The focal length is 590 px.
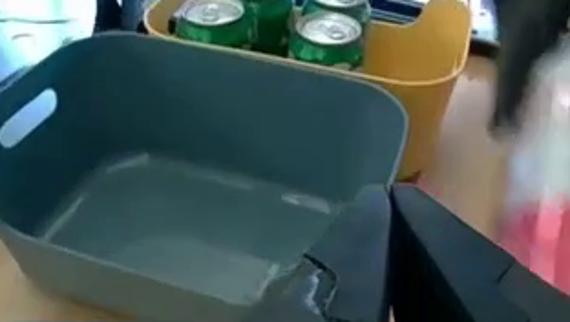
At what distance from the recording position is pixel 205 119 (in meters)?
0.499

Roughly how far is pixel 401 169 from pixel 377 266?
0.443m

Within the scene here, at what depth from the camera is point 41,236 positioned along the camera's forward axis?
464 millimetres

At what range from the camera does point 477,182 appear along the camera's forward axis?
53.3cm

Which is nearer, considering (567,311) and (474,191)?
(567,311)

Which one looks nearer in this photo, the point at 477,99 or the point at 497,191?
the point at 497,191

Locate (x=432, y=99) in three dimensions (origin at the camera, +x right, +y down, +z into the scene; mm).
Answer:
(114, -48, 450)

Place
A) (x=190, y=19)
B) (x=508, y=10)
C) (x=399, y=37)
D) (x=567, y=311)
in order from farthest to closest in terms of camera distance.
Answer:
(x=399, y=37)
(x=190, y=19)
(x=508, y=10)
(x=567, y=311)

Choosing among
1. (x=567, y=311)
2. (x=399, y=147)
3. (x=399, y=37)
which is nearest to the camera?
(x=567, y=311)

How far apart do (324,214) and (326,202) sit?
0.45 inches

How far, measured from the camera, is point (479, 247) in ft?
0.254

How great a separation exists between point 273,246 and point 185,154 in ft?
0.398

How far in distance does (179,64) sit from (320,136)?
126 mm

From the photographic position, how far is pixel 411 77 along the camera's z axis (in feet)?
1.945

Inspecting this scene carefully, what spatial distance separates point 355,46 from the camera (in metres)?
0.479

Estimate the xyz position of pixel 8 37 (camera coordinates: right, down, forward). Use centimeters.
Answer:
(-118.6, -53.4, 256.2)

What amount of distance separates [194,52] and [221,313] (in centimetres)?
21.1

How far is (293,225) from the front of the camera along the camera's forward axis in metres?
0.481

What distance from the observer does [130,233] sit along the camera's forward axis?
47.6cm

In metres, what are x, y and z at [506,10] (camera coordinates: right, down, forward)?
(0.072, -0.049, 0.184)

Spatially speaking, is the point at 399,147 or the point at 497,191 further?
the point at 497,191

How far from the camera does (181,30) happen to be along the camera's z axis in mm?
501

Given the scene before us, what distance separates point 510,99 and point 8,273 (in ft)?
1.286
